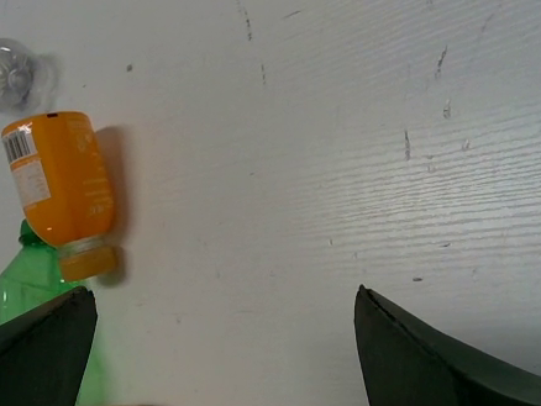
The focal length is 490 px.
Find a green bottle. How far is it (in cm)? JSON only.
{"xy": [31, 280], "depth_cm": 38.5}
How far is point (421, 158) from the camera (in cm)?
24.4
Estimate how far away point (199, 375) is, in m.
0.32
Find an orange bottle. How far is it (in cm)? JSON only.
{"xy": [56, 163], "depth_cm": 33.3}
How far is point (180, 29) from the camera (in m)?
0.34
